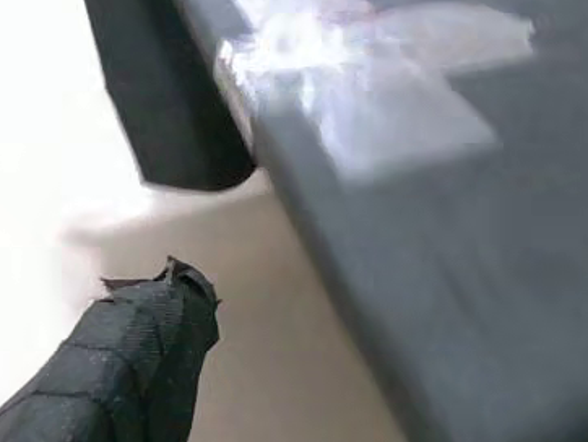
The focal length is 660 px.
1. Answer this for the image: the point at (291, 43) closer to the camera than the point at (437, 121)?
no
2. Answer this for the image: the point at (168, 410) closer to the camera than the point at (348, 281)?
yes
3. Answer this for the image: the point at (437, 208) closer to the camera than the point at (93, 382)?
no
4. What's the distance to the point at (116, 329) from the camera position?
approx. 7.9 cm
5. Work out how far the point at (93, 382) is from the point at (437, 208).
approx. 16.8 cm
